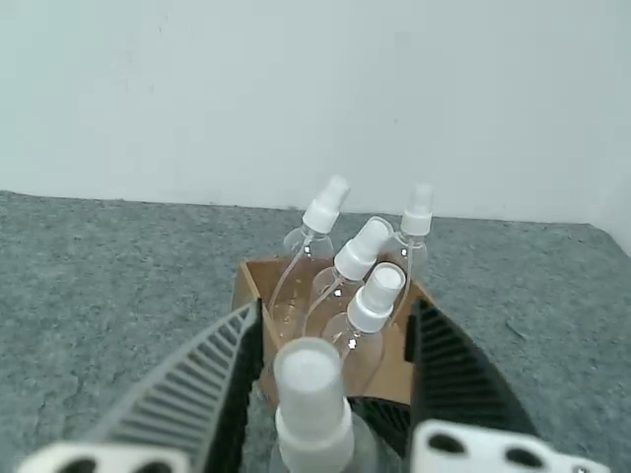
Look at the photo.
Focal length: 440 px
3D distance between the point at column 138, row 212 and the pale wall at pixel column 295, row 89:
20.7 centimetres
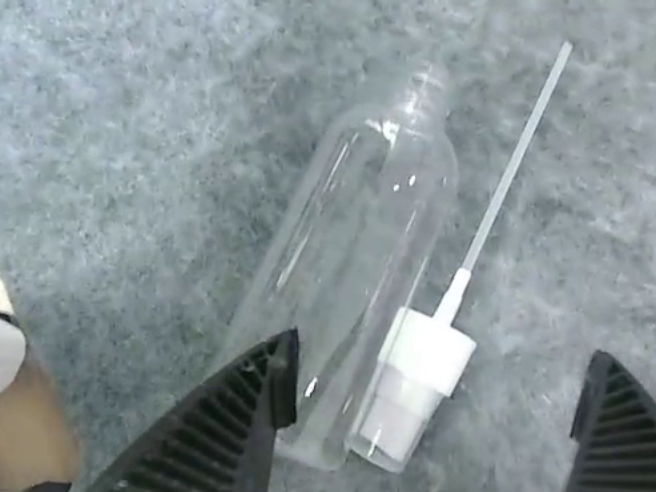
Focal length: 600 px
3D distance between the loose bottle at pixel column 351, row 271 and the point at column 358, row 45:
7.5 centimetres
